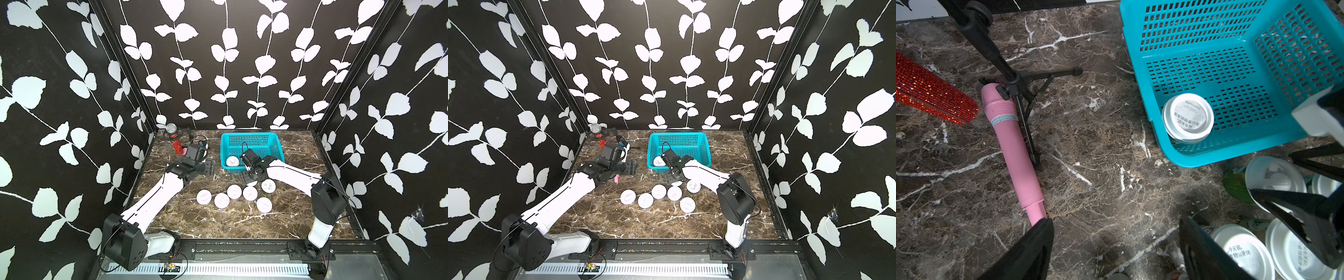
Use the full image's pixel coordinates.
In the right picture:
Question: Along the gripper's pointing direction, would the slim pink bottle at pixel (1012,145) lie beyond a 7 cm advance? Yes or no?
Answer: yes

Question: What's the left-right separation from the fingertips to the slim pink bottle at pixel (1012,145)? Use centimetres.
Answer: left 15.9 cm

